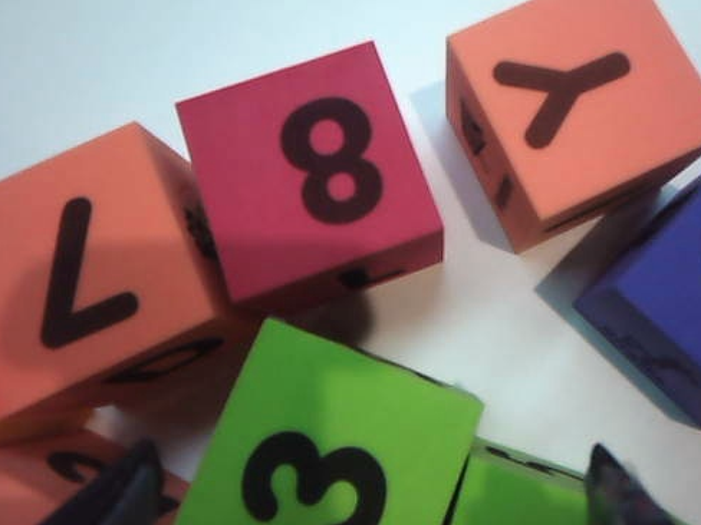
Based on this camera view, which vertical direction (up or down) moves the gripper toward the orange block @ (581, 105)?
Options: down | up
up
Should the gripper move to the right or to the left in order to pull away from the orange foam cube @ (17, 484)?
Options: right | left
right
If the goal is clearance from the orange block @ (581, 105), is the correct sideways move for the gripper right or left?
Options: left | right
left
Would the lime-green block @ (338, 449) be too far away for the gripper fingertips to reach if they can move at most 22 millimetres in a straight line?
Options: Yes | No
Yes
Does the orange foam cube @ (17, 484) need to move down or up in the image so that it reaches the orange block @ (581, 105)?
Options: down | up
up
